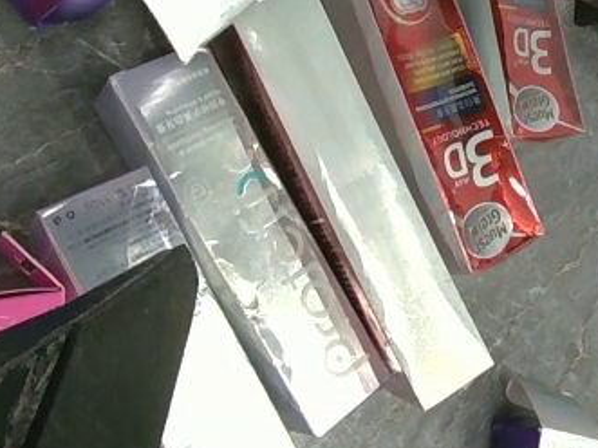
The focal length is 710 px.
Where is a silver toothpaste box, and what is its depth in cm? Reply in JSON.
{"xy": [170, 116], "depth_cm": 28.5}
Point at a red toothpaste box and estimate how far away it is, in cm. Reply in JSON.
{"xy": [452, 140], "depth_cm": 36.5}
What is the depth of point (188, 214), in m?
0.282
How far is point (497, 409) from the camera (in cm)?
38.9
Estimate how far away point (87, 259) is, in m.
0.257
